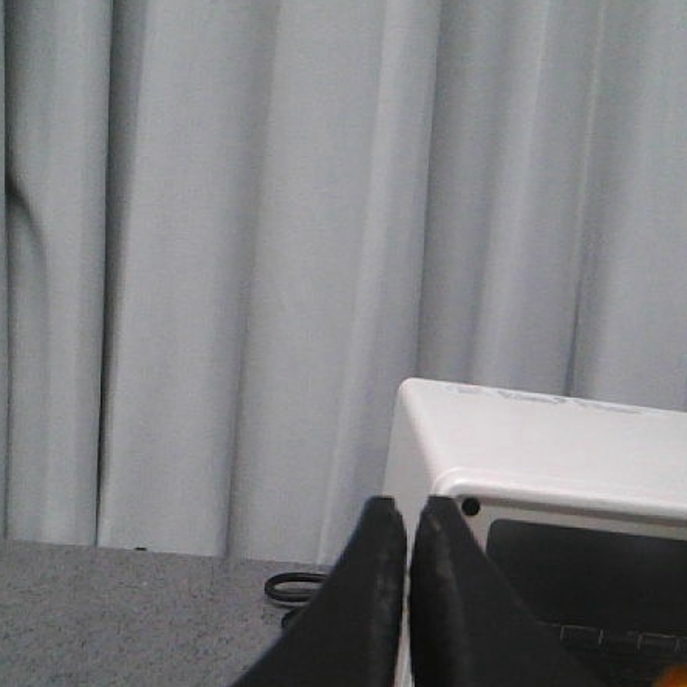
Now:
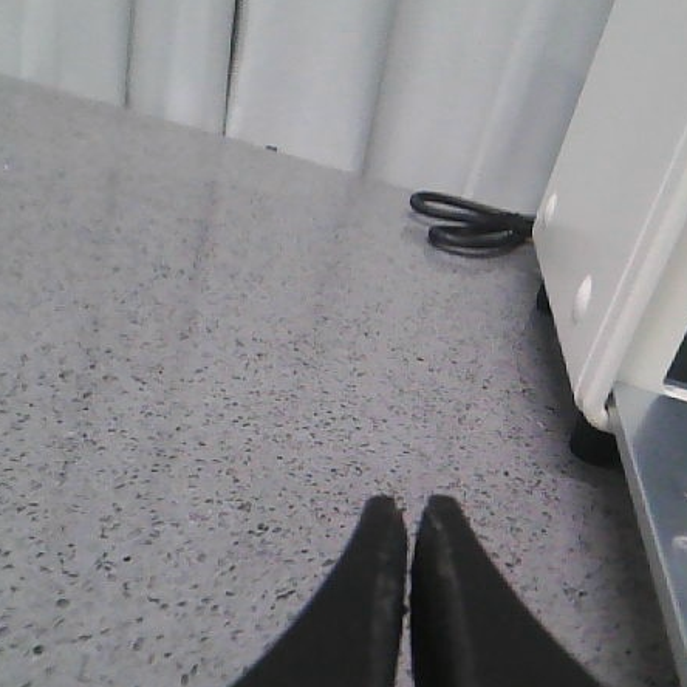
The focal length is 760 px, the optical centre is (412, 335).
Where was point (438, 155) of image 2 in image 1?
[290, 525]
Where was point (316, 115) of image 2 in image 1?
[178, 515]
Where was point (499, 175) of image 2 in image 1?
[343, 536]
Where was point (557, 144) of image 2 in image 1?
hidden
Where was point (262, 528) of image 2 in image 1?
out of view
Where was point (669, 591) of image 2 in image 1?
out of view
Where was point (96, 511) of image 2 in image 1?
out of view
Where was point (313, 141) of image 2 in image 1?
[178, 536]
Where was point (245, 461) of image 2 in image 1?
out of view
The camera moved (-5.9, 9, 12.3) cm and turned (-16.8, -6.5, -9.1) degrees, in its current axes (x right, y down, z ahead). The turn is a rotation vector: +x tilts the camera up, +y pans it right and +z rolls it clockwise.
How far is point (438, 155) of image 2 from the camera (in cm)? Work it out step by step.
Same point in image 1: (290, 525)
Lens distortion: small
With the camera's turn undone = (290, 525) rotated by (16.8, 6.5, 9.1) degrees = (370, 284)
Disparity in y = 284 - 155 = 129 px
Pixels from centre = 284 - 335 = -51 px
Depth = (focal length × move down - pixels from centre × move ahead) / disparity = (760 × 9 - (-51) × 12.3) / 129 = (6840 - (-627.3)) / 129 = 7467.3 / 129 = 57.9 cm
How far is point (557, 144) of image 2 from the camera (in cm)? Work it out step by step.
Same point in image 1: hidden, so can't triangulate
Depth ≈ 56.3 cm
